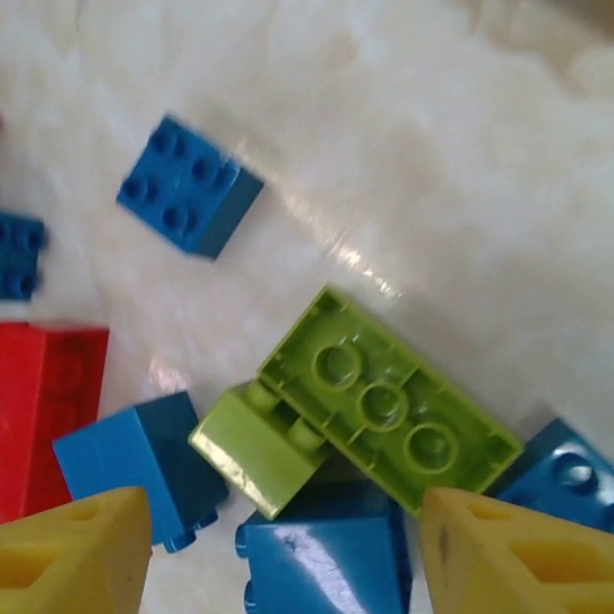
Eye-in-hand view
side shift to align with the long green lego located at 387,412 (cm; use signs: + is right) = 3
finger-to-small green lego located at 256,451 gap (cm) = 4
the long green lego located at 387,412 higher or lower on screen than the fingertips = higher
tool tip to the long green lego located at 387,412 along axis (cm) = 4
